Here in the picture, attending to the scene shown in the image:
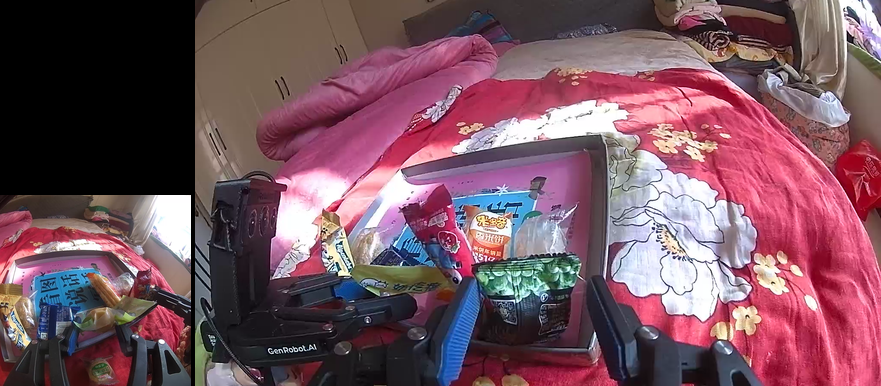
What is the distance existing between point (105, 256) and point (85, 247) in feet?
0.33

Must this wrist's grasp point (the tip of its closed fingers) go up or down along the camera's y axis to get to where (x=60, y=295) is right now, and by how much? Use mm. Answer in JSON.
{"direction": "up", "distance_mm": 32}

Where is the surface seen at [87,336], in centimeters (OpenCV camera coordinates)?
(-1.2, 7.1, 12.8)

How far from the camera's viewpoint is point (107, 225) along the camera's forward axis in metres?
1.29

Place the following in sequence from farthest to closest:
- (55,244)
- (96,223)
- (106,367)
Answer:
(96,223), (55,244), (106,367)

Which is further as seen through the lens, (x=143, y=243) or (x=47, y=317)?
(x=143, y=243)

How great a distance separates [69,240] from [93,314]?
400mm

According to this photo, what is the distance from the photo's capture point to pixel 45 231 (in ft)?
1.31

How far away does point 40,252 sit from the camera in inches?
9.63

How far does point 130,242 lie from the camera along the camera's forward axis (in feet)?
4.21

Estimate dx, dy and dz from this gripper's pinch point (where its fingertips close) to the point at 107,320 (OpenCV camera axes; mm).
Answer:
(8, -10, -37)

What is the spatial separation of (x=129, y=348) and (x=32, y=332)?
12.2 cm

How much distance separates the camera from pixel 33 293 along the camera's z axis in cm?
12.5

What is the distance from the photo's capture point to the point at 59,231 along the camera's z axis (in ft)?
1.43

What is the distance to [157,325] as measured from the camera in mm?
173

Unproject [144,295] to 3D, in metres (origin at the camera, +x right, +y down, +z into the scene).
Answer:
(0.074, 0.006, 0.123)

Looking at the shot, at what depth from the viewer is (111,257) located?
11.29 inches

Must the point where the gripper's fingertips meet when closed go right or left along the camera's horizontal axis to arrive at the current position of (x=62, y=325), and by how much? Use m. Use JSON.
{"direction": "left", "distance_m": 0.048}

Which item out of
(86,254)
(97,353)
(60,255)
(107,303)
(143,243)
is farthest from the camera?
(143,243)

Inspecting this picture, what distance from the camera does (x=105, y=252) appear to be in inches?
11.07

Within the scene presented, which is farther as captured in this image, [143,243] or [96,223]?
[143,243]

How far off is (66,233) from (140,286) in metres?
0.50

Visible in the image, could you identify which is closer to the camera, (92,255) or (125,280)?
(125,280)

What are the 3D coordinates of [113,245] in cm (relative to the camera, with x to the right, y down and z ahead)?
(10.3, -26.7, 47.8)

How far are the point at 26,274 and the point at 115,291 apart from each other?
0.21 metres

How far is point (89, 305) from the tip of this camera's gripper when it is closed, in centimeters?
4.4

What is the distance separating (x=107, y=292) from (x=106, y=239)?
1.654ft
